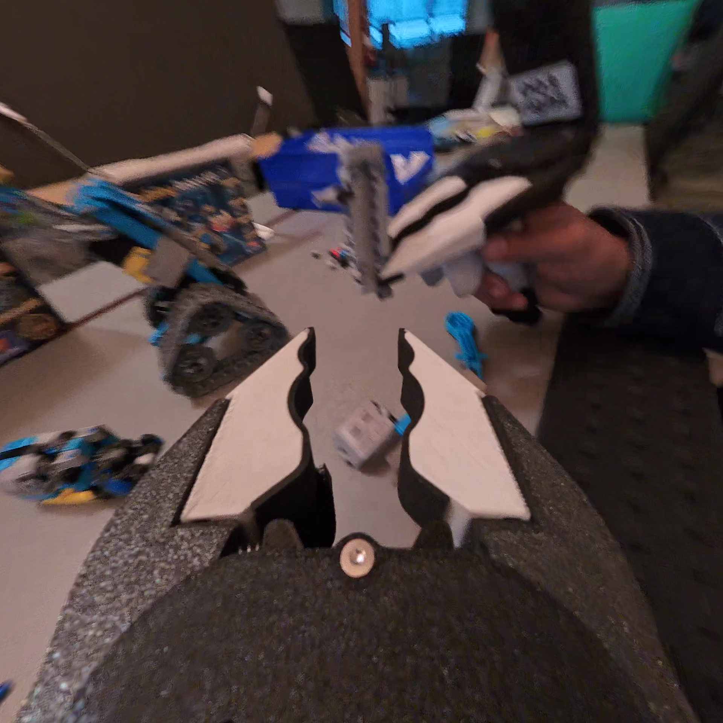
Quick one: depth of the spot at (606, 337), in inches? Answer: 10.2 inches.
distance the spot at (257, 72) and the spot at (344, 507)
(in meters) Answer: 0.579 meters.
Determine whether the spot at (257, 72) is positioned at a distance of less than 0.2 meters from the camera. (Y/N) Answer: N.
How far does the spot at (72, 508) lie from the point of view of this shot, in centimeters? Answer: 20.9 centimeters.
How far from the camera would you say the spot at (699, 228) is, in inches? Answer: 8.6 inches.
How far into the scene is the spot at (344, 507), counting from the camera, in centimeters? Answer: 19.5 centimeters.
